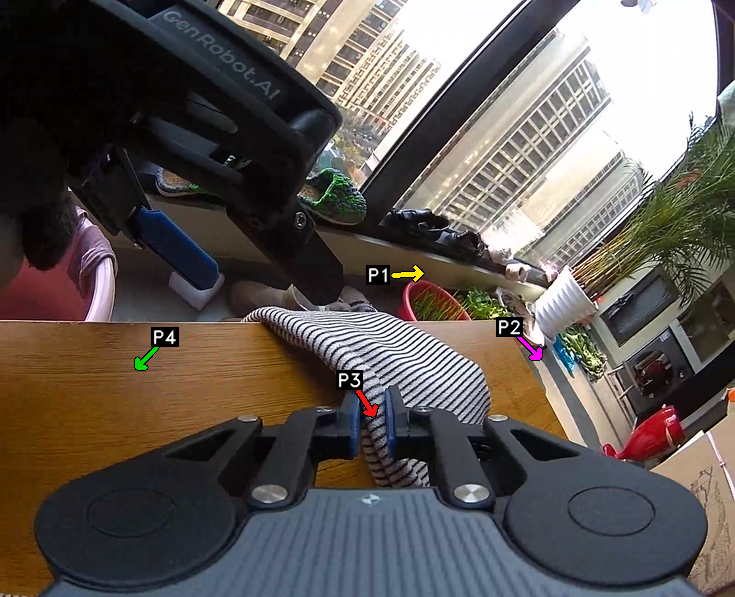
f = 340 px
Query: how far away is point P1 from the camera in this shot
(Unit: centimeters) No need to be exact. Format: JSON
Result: {"value_cm": 122}
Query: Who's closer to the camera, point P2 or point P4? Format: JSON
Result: {"value": "point P4"}
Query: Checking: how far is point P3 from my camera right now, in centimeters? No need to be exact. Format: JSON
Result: {"value_cm": 14}
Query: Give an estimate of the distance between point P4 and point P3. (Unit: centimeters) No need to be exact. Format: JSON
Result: {"value_cm": 11}
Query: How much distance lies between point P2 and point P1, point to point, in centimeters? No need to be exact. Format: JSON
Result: {"value_cm": 105}
